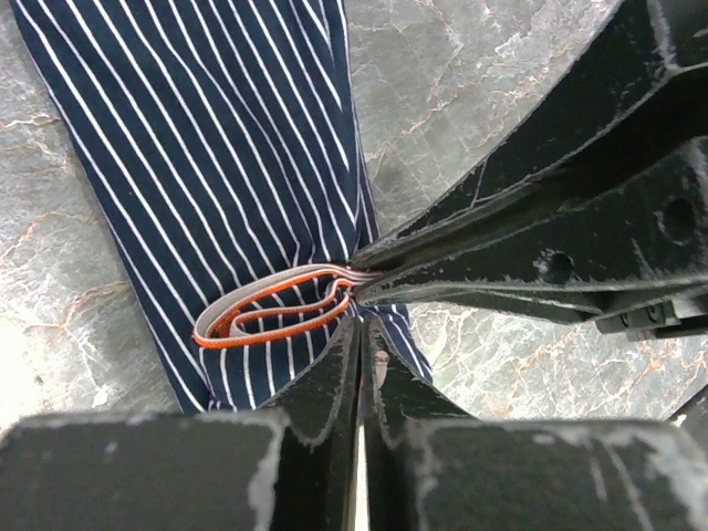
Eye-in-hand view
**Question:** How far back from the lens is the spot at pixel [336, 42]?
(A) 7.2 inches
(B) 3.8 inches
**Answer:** (A)

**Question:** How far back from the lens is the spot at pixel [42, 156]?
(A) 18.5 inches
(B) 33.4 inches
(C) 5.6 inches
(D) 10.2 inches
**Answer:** (C)

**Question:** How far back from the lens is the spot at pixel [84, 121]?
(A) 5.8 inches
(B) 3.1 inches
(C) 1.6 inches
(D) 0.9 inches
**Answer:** (A)

